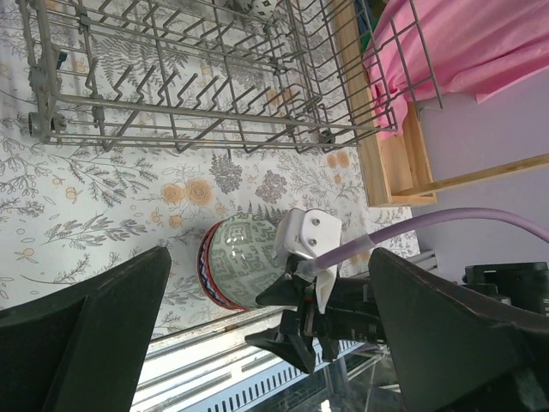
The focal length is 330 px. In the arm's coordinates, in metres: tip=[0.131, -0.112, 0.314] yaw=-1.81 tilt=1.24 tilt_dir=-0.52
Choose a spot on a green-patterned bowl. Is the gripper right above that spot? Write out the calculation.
Green-patterned bowl: pixel (244, 269)
Spot straight below the gripper: (104, 279)
Offset right in the picture ≈ 0.164 m
Offset up in the picture ≈ 0.018 m
Picture right, in the arm's axes = (cos(yaw), sin(yaw)) = (cos(-1.81), sin(-1.81)) = (-0.237, -0.972)
Picture up, in the arm's axes = (-sin(yaw), cos(yaw)) = (0.972, -0.237)
Move = offset right × picture right + offset up × picture up = 0.164 × (-0.237, -0.972) + 0.018 × (0.972, -0.237) = (-0.021, -0.164) m
New position = tip + move = (0.131, -0.112) + (-0.021, -0.164) = (0.110, -0.276) m
Distance to move = √((-0.021)² + (-0.164)²) = 0.165 m
Lined up (within 0.02 m)? 0.165 ≥ 0.02, so no
